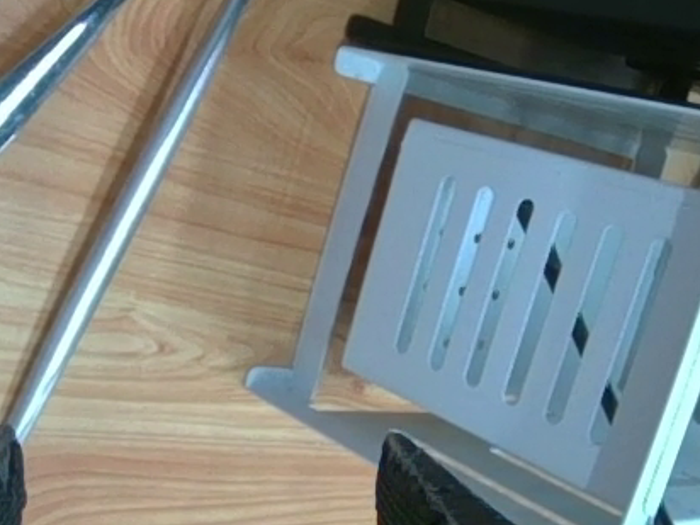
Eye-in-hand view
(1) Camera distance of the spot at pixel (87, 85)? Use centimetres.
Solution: 27.5 centimetres.
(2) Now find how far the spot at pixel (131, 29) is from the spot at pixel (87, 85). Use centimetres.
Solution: 1.9 centimetres.
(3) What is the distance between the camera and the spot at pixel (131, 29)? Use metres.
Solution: 0.279 metres.
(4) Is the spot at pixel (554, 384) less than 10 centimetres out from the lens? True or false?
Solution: False.
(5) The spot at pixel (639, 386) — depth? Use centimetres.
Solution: 25.7 centimetres.
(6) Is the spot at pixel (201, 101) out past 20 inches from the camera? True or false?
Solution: False.
